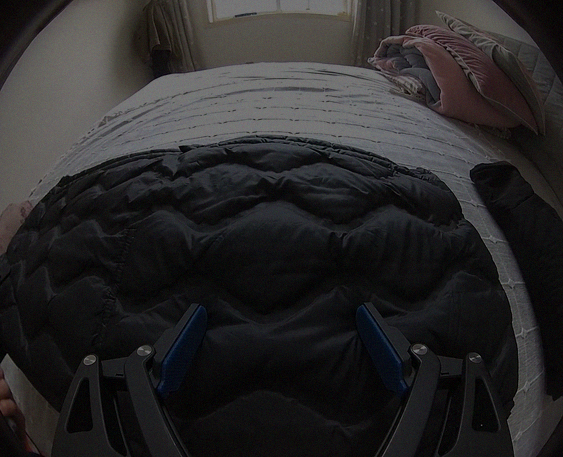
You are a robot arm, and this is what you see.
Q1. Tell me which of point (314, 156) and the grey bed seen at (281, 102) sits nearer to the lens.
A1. point (314, 156)

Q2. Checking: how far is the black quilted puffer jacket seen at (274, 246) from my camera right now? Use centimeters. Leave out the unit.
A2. 13

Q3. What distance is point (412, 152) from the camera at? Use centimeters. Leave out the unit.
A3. 34

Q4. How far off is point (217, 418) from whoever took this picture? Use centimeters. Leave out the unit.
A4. 9

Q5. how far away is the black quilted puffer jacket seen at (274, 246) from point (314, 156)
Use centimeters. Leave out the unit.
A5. 11

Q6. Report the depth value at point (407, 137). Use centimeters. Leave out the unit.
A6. 37

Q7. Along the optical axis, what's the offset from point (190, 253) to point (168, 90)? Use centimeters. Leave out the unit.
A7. 57

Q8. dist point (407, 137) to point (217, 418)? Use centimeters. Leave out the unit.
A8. 52

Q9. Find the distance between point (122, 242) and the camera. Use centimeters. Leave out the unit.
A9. 14

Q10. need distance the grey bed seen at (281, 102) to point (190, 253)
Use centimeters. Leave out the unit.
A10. 50

